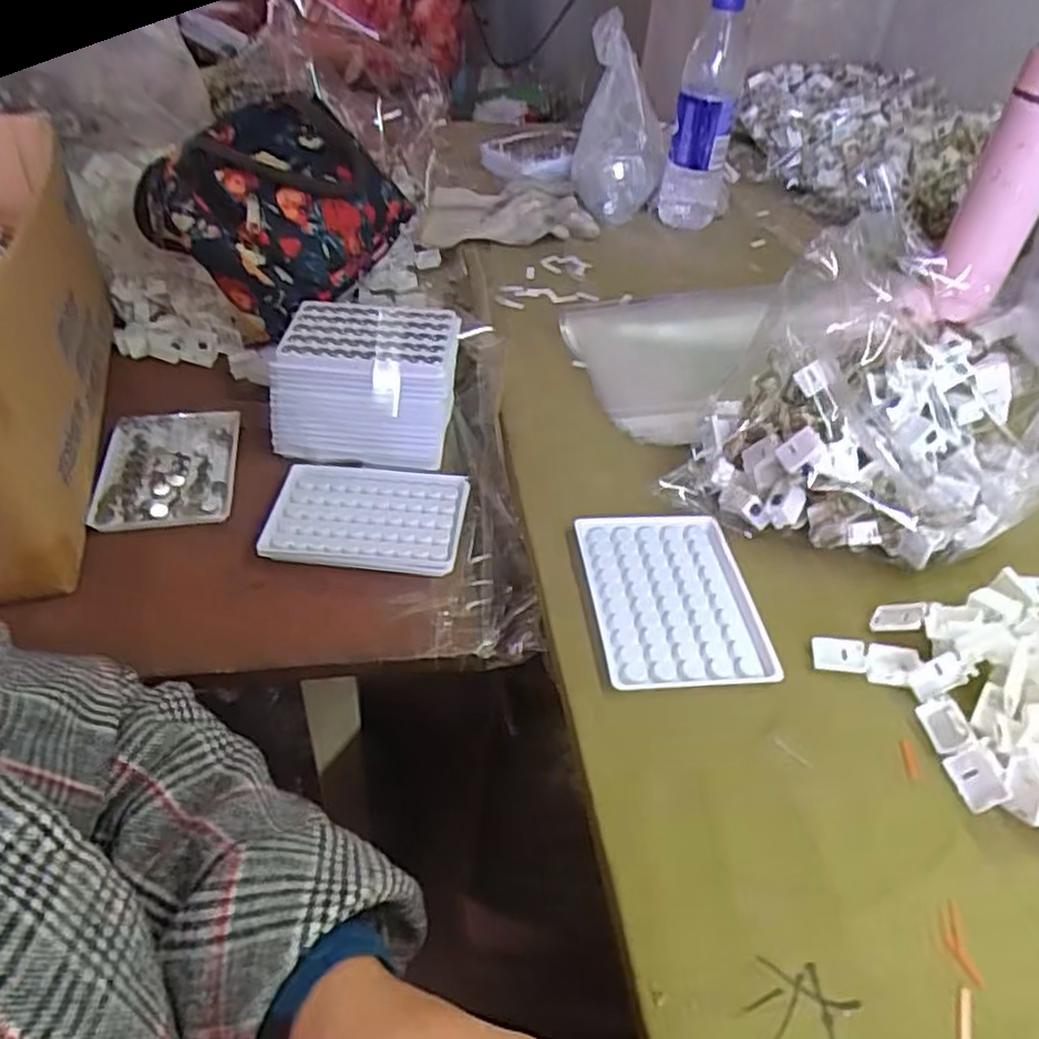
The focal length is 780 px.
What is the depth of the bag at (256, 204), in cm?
72.2
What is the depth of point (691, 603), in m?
0.451
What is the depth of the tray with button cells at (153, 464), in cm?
57.6
